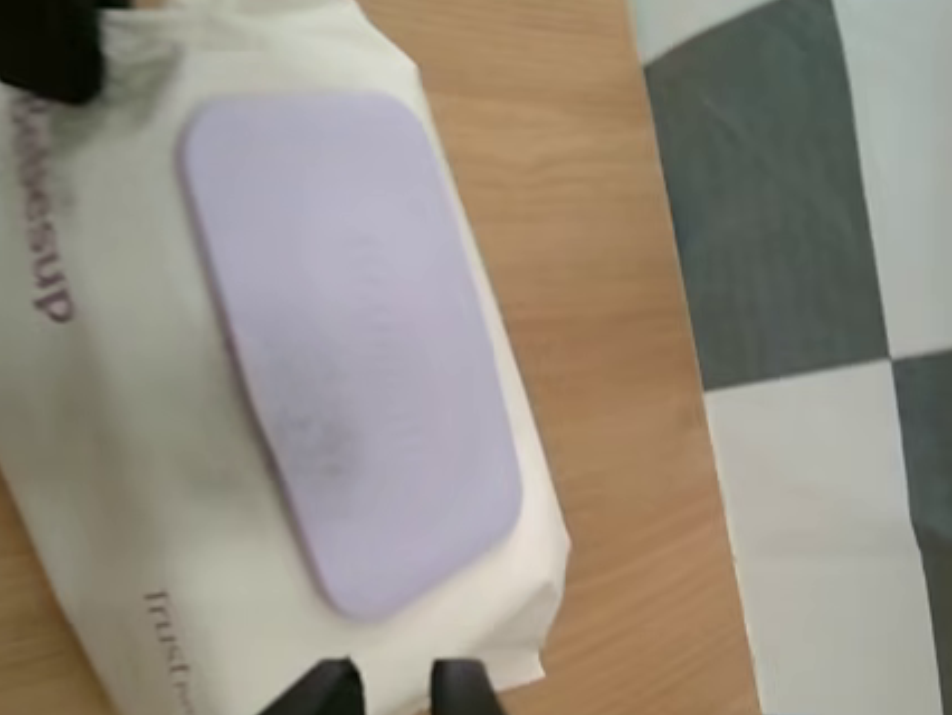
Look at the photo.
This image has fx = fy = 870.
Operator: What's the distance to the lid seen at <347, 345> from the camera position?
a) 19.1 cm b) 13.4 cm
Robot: a)
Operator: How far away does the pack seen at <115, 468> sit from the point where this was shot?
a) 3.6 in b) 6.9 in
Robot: b)
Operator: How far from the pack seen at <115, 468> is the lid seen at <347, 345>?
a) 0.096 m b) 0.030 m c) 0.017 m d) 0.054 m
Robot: d)
